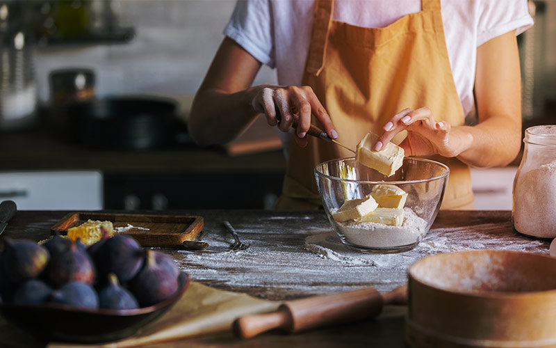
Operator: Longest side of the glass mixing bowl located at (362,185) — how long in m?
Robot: approx. 0.18 m
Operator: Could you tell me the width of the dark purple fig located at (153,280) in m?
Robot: approx. 0.05 m
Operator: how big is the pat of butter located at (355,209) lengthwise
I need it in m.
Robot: approx. 0.07 m
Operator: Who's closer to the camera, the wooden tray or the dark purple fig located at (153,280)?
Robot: the dark purple fig
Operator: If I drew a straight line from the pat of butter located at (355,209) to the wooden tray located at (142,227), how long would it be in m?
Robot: approx. 0.35 m
